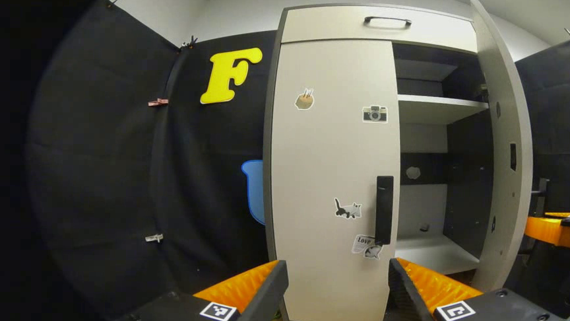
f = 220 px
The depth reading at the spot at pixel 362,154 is 37 centimeters.
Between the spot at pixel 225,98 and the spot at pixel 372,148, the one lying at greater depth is the spot at pixel 225,98.
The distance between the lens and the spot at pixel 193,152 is 90 centimeters.
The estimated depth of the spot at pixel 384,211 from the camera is 32 centimeters.
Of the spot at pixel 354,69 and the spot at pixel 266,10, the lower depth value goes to the spot at pixel 354,69.
